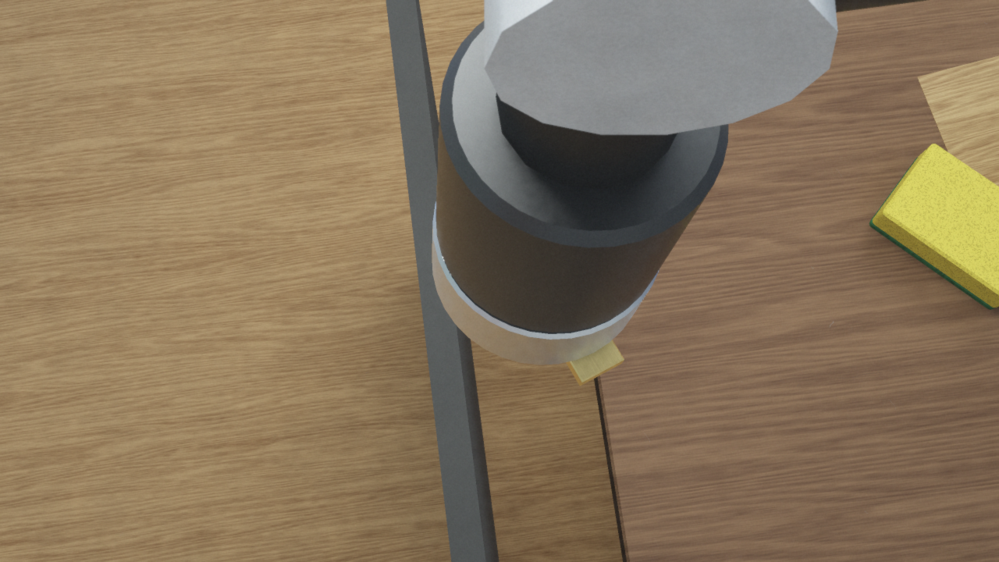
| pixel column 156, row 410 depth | 1.40 m |
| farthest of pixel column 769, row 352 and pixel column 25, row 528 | Pixel column 25, row 528 |
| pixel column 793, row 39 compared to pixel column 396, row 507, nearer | Pixel column 793, row 39 |
